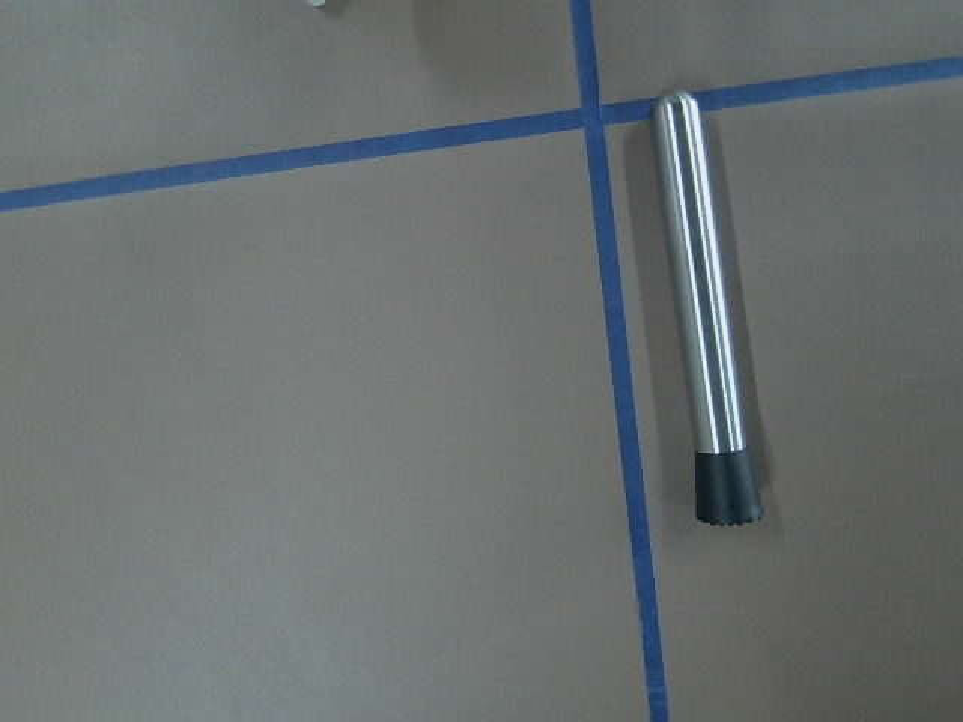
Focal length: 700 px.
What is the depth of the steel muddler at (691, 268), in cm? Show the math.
Physical size ≈ 21.2 cm
Edge pixels: (665, 95), (731, 525)
Apparent size = √((731 − 665)² + (525 − 95)²) = 435 px
Distance = focal length × physical size / apparent size = 700 × 21.2 / 435 = 34.1 cm
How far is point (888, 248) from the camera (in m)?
0.345
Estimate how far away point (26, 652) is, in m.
0.393
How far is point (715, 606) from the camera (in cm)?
36.6
